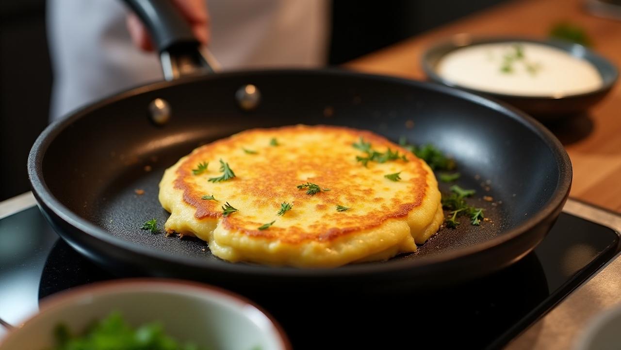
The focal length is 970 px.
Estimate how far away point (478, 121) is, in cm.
59.8
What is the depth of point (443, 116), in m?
0.615
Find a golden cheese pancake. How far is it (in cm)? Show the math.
Location: (303, 197)
Edge pixels: (159, 192), (438, 200)
Span in the image = sqrt((438 - 159)^2 + (200 - 192)^2) = 279 px
Real span ≈ 14.5 cm
Depth = focal length * real span / span in the image = 970 * 14.5 / 279 = 50.4 cm
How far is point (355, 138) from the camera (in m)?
0.587
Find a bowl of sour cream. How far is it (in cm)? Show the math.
Location: (523, 71)
Edge pixels: (422, 59), (612, 84)
Span in the image = sqrt((612 - 422)^2 + (84 - 59)^2) = 192 px
Real span ≈ 14.0 cm
Depth = focal length * real span / span in the image = 970 * 14.0 / 192 = 70.7 cm
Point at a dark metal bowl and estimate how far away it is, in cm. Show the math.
Location: (530, 103)
Edge pixels: (423, 56), (610, 90)
Span in the image = sqrt((610 - 423)^2 + (90 - 56)^2) = 190 px
Real span ≈ 12.7 cm
Depth = focal length * real span / span in the image = 970 * 12.7 / 190 = 64.8 cm
